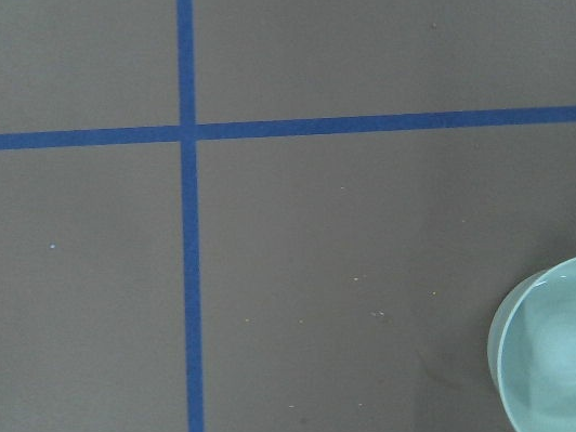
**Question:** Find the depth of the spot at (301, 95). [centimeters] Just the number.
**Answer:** 32.1

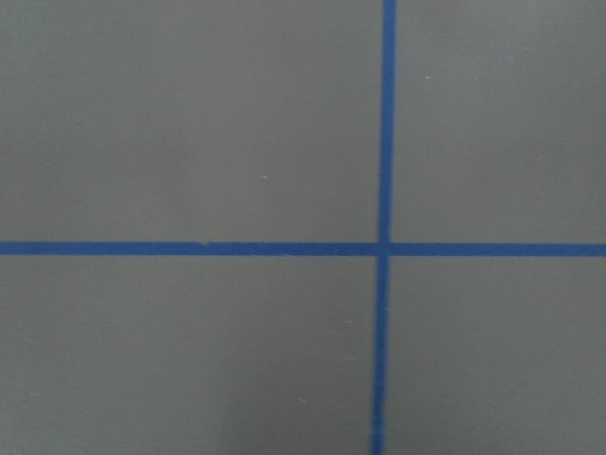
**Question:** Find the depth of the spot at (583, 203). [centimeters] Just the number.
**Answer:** 33.7

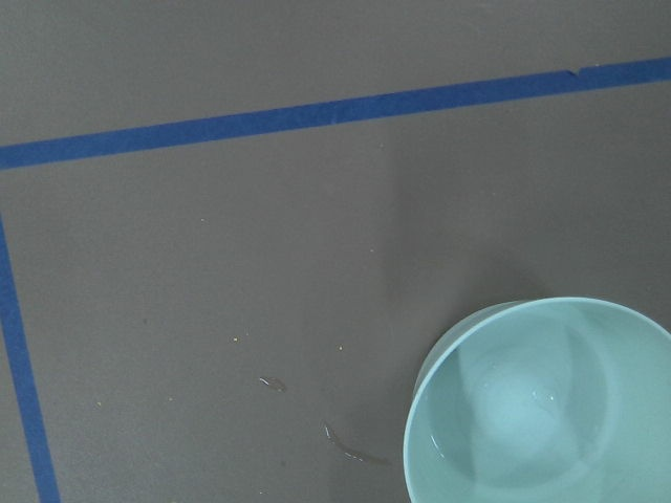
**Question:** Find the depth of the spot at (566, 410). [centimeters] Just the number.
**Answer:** 23.0

